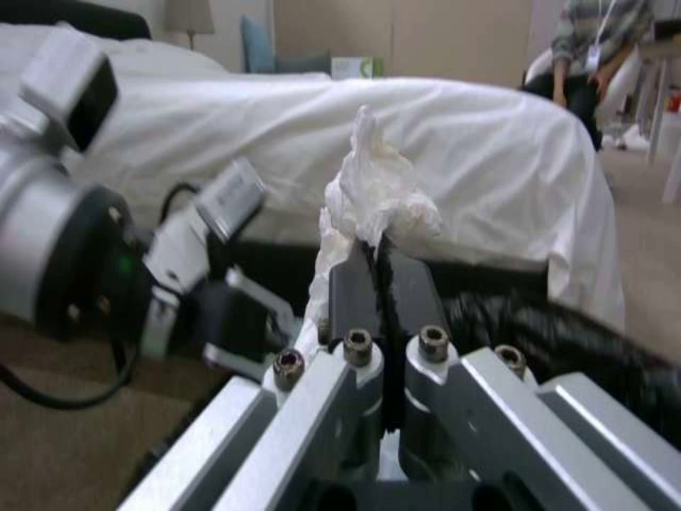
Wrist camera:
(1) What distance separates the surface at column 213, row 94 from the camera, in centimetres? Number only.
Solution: 66.9
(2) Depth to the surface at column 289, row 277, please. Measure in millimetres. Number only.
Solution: 718
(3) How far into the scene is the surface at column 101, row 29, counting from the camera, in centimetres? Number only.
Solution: 182.9
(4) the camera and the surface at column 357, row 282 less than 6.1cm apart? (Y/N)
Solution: N
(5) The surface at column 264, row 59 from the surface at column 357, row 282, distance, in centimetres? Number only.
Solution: 342.1
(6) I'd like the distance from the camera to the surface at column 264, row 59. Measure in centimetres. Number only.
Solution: 317.6
